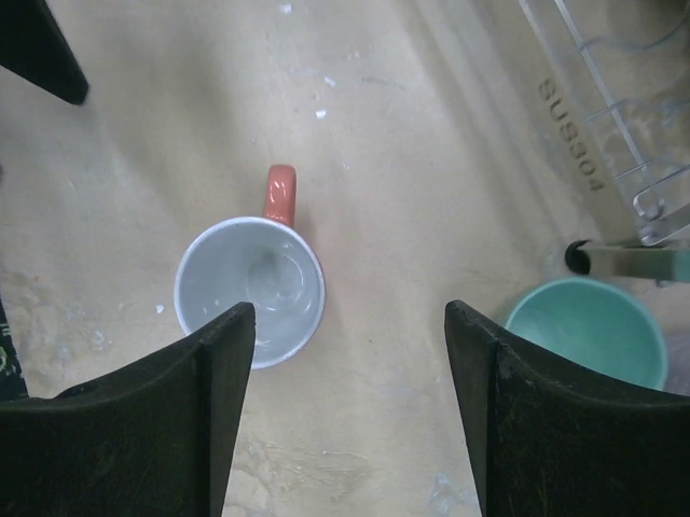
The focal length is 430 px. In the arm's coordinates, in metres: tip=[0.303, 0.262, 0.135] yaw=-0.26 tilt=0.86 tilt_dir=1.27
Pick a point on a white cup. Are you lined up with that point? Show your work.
White cup: pixel (248, 259)
Going straight down, the gripper lands at: (341, 281)
Offset right in the image ≈ -0.061 m
Offset up in the image ≈ 0.015 m
Image right, in the arm's axes = (cos(yaw), sin(yaw)) = (cos(-0.26), sin(-0.26)) = (0.966, -0.257)
Image up, in the arm's axes = (-sin(yaw), cos(yaw)) = (0.257, 0.966)
Move = offset right · image right + offset up · image up = -0.061 · (0.966, -0.257) + 0.015 · (0.257, 0.966) = (-0.055, 0.030) m
Target = tip + move = (0.303, 0.262) + (-0.055, 0.030) = (0.248, 0.292) m
Length of the move = √((-0.055)² + 0.030²) = 0.063 m
Lined up (within 0.02 m)? 0.063 ≥ 0.02, so no
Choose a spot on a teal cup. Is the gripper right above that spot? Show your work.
Teal cup: pixel (585, 320)
Going straight down, the gripper lands at: (341, 281)
Offset right in the image ≈ 0.150 m
Offset up in the image ≈ -0.024 m
Image right, in the arm's axes = (cos(yaw), sin(yaw)) = (cos(-0.26), sin(-0.26)) = (0.966, -0.257)
Image up, in the arm's axes = (-sin(yaw), cos(yaw)) = (0.257, 0.966)
Move = offset right · image right + offset up · image up = 0.150 · (0.966, -0.257) + (-0.024) · (0.257, 0.966) = (0.139, -0.062) m
Target = tip + move = (0.303, 0.262) + (0.139, -0.062) = (0.442, 0.200) m
Length of the move = √(0.139² + (-0.062)²) = 0.152 m
Lined up (within 0.02 m)? 0.152 ≥ 0.02, so no
